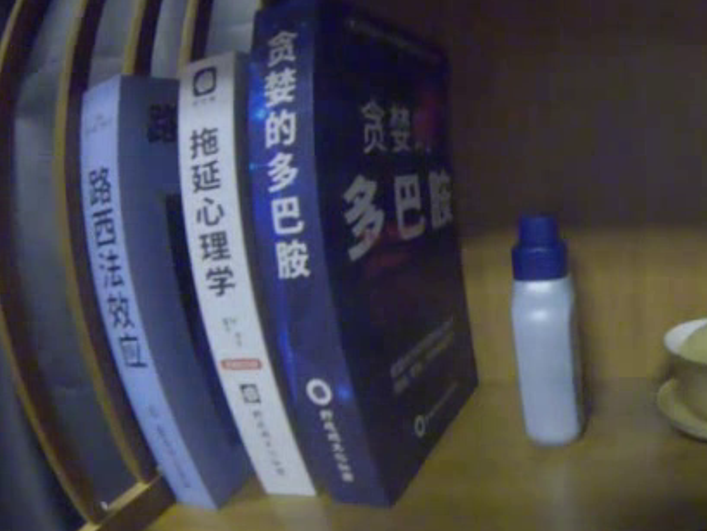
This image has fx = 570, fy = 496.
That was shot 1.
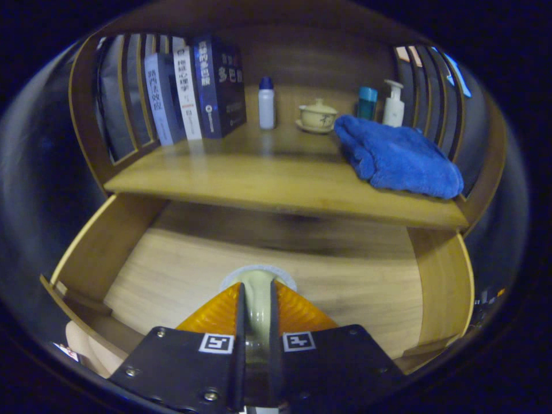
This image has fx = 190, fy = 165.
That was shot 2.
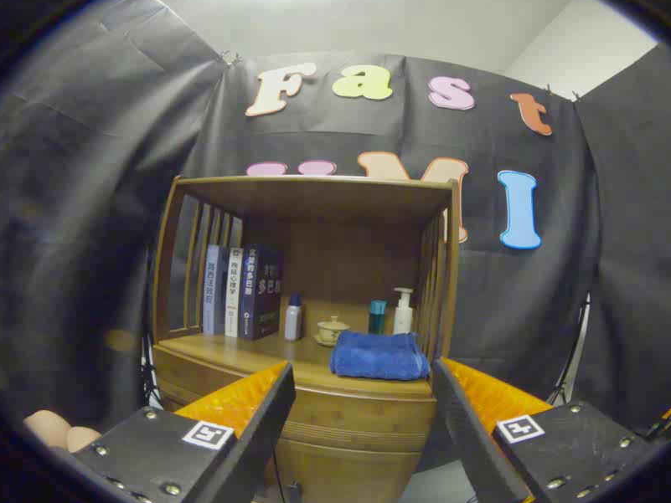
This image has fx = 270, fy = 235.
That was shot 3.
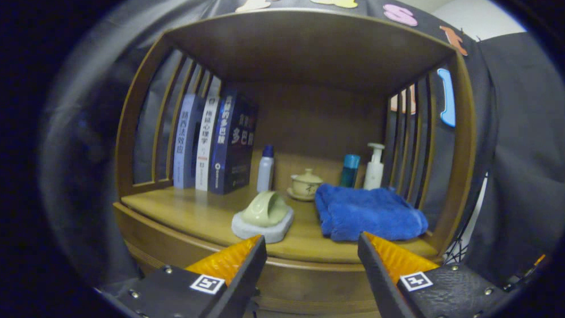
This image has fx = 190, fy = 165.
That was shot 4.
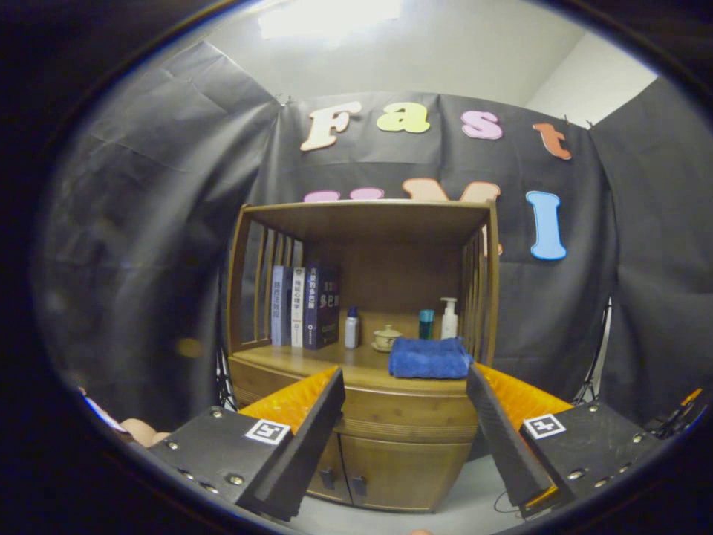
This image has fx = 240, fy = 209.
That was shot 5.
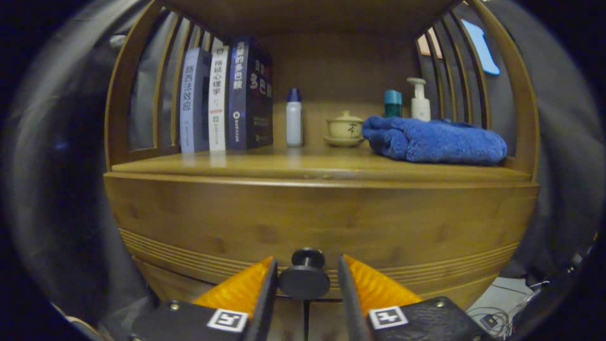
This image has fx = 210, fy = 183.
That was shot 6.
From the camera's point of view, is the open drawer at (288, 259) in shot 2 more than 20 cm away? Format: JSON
{"result": true}
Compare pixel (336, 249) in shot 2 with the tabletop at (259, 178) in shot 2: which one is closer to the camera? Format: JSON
{"result": "tabletop at (259, 178) in shot 2"}
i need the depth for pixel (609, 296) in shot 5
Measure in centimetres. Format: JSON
{"result_cm": 56.8}
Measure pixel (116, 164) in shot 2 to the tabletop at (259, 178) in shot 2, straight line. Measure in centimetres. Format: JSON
{"result_cm": 25.0}
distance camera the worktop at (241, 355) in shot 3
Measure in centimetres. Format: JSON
{"result_cm": 50.5}
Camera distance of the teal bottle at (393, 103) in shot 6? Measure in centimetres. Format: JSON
{"result_cm": 38.5}
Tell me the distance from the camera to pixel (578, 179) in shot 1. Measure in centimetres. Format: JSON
{"result_cm": 34.1}
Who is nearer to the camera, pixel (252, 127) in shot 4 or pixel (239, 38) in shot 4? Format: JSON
{"result": "pixel (239, 38) in shot 4"}
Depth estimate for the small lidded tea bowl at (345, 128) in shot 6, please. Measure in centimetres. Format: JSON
{"result_cm": 38.8}
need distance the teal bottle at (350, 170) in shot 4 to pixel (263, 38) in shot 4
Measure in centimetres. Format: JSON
{"result_cm": 40.1}
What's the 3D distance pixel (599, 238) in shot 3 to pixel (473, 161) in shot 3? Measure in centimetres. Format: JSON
{"result_cm": 61.9}
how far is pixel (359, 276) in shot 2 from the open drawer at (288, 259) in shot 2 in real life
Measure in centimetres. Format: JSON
{"result_cm": 10.9}
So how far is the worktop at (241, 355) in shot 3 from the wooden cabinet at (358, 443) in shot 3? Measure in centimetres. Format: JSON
{"result_cm": 30.2}
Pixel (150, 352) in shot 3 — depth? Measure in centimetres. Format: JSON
{"result_cm": 77.6}
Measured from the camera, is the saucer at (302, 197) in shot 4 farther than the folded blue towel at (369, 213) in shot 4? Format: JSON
{"result": true}
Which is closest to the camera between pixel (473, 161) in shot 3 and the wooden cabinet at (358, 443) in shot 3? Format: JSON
{"result": "wooden cabinet at (358, 443) in shot 3"}
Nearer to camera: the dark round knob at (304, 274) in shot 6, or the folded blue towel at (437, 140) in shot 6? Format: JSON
{"result": "dark round knob"}
